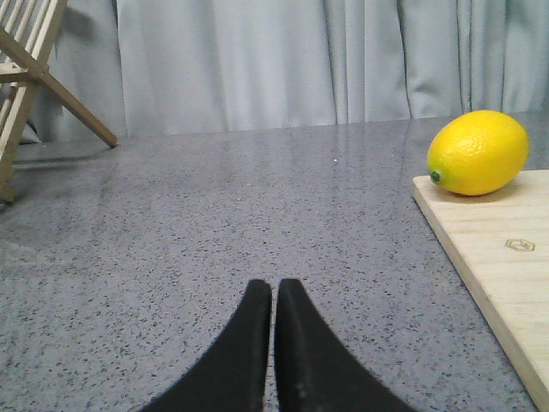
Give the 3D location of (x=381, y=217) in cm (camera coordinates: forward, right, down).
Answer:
(37.9, 9.5, 2.6)

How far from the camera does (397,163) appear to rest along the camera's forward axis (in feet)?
1.681

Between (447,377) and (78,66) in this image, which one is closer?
(447,377)

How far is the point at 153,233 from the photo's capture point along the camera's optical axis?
393 mm

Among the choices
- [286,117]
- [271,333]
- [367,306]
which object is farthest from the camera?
[286,117]

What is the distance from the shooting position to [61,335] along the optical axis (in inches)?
10.50

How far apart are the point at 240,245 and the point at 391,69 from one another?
1.535 feet

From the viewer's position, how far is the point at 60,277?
0.333 metres

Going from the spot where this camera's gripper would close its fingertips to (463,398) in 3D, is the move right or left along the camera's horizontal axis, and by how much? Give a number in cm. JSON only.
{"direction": "right", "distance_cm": 8.7}

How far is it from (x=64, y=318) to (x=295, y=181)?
10.92 inches

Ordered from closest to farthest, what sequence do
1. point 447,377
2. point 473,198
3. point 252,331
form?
point 252,331 → point 447,377 → point 473,198

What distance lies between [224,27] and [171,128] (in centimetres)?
19.6

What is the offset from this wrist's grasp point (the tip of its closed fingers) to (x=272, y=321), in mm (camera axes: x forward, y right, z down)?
(50, -1, 19)

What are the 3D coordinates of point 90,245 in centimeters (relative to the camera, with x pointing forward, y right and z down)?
(38.0, -16.5, 5.1)

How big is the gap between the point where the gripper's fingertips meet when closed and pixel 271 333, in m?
0.073

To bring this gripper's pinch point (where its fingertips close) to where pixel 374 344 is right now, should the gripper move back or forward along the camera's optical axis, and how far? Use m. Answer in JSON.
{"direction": "forward", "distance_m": 0.118}

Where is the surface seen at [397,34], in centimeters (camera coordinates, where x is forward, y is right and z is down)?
(68.1, 19.6, -24.6)

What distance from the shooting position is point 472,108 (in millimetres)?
701

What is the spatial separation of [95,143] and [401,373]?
675 millimetres

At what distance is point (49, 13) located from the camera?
0.579 metres

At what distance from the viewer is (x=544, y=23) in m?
0.643

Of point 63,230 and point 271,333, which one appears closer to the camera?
point 271,333

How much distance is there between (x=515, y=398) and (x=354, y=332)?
0.269 ft

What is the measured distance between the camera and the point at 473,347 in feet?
0.740

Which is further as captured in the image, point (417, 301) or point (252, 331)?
point (417, 301)

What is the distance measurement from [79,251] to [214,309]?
0.163 m

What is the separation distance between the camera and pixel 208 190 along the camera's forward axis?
0.487 m
